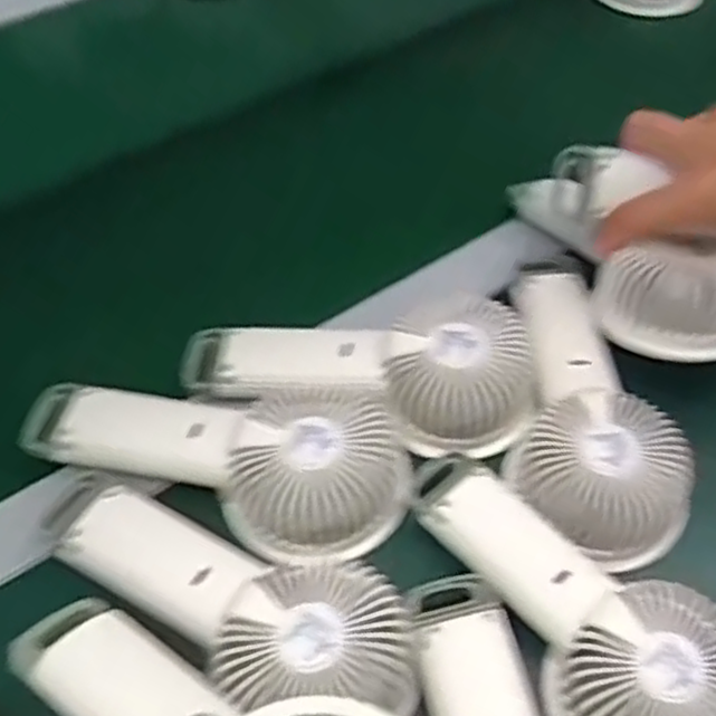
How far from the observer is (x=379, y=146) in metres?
0.635

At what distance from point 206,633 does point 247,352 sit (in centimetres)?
14.7

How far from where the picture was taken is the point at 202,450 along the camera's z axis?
396 millimetres

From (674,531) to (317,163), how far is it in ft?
1.337

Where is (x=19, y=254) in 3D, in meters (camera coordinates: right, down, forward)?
(-0.283, -0.085, 0.736)

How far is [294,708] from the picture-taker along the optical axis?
307mm

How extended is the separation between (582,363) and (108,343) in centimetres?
49.7

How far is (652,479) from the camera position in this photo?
14.64 inches

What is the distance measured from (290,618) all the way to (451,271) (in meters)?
0.250

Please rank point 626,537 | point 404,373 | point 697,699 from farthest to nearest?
point 404,373 > point 626,537 > point 697,699

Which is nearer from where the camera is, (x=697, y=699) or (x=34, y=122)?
(x=697, y=699)

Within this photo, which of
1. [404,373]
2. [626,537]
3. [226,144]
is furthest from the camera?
[226,144]

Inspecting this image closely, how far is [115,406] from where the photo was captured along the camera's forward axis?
414 mm

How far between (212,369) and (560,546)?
19.8cm

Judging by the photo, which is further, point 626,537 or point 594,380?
point 594,380

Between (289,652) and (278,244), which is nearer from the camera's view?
(289,652)

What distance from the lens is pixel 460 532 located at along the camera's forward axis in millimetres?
373

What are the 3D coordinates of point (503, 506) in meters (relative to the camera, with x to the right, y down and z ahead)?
(0.068, 0.070, 0.381)

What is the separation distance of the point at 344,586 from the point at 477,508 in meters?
0.071

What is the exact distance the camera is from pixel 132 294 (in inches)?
30.10

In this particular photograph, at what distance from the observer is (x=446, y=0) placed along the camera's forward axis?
810 millimetres

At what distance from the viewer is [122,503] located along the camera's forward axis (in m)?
0.388

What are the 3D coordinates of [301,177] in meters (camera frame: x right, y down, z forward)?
(-0.043, -0.142, 0.675)
